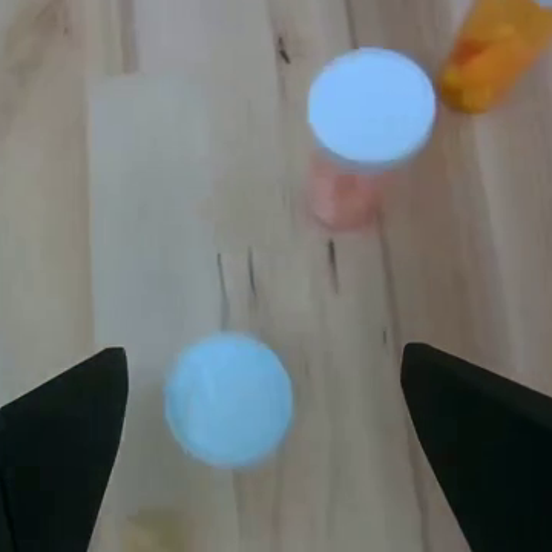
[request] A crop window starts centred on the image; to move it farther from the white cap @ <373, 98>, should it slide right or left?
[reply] Left.
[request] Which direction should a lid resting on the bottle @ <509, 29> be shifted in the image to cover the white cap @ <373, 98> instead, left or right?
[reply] Left.
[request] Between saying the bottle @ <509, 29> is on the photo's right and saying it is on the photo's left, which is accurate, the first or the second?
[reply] The first.
